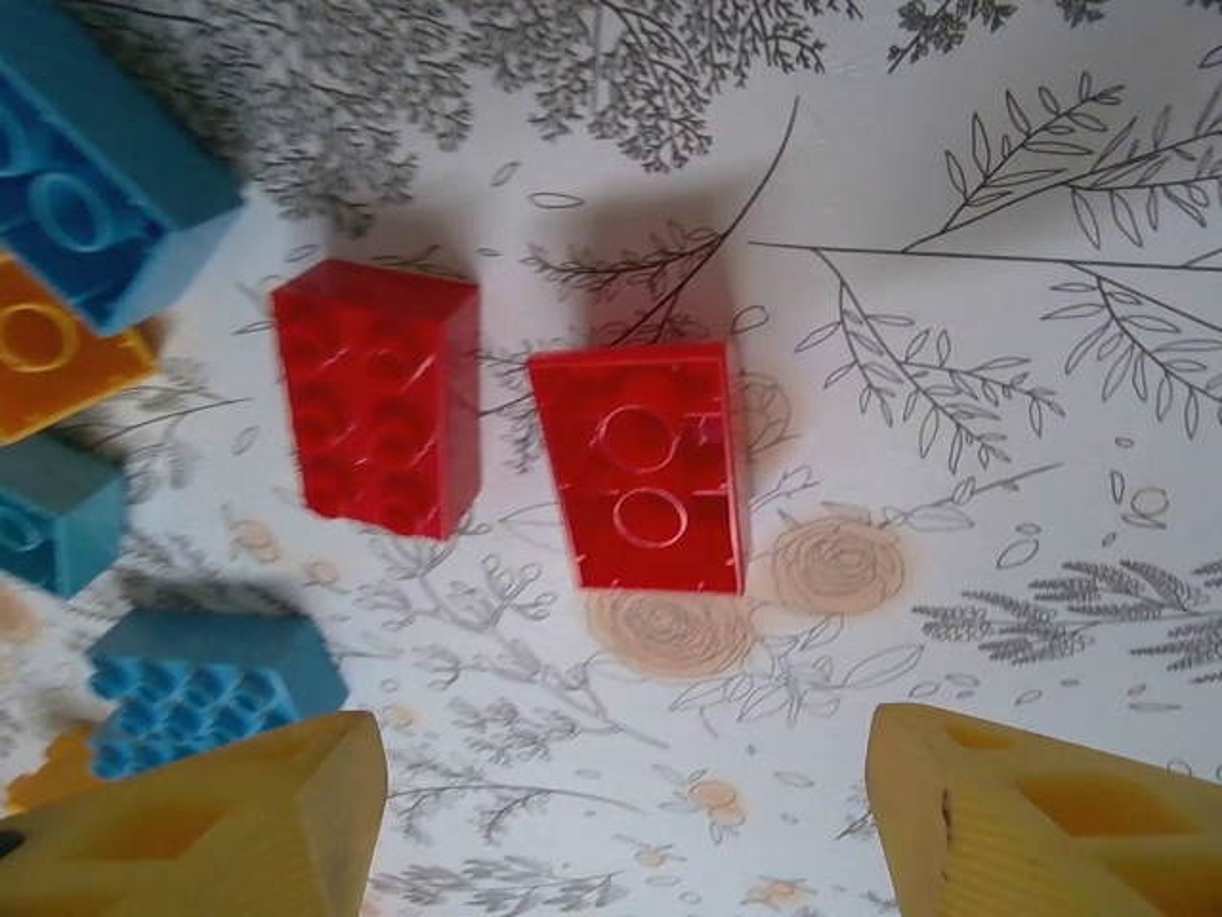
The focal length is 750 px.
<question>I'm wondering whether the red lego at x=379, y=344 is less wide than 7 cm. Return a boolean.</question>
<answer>True</answer>
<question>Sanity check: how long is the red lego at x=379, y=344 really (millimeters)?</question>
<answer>49</answer>
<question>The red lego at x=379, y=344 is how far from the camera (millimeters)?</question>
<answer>125</answer>
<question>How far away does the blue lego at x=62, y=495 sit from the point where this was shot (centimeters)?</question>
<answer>17.0</answer>
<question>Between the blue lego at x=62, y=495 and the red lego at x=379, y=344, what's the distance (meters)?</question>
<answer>0.103</answer>
